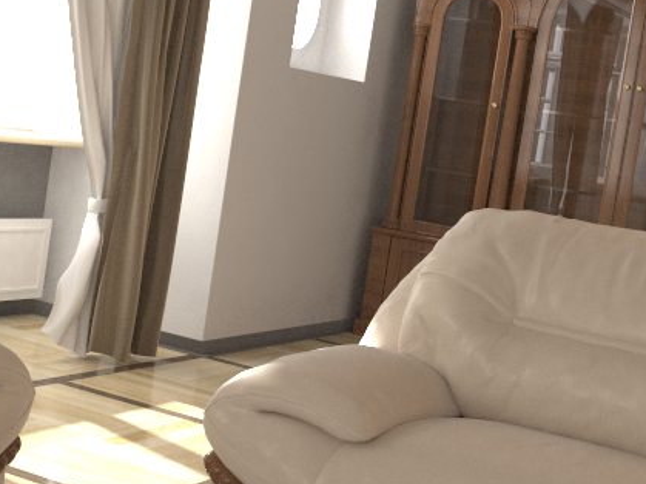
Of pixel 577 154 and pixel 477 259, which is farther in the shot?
pixel 577 154

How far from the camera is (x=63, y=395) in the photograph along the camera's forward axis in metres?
4.57

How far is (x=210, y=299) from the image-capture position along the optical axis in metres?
5.67

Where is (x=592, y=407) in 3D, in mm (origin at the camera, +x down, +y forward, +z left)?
(342, 2918, -556)

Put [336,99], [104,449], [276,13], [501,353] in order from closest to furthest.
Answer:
[501,353]
[104,449]
[276,13]
[336,99]

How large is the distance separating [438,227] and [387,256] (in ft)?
0.95

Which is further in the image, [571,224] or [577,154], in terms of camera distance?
[577,154]

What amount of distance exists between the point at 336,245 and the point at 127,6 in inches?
79.5

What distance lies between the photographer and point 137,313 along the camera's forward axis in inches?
213

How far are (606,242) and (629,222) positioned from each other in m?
3.32

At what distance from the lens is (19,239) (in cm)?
572

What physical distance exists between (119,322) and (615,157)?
99.3 inches

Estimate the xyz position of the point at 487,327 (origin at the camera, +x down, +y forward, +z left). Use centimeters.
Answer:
(19, 306, -36)

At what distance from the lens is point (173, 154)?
17.7ft

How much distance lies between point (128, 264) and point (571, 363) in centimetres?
252

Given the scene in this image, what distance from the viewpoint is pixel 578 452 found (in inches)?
107

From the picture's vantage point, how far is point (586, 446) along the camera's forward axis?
2806 millimetres

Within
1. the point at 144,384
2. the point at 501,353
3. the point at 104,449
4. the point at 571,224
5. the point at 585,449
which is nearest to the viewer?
the point at 585,449

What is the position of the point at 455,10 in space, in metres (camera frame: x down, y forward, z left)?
(-1.13, 6.70, -0.64)

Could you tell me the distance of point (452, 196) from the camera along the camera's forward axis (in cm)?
673

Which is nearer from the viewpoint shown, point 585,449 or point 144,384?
point 585,449

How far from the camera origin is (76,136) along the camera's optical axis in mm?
5935

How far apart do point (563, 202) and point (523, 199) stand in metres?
0.19
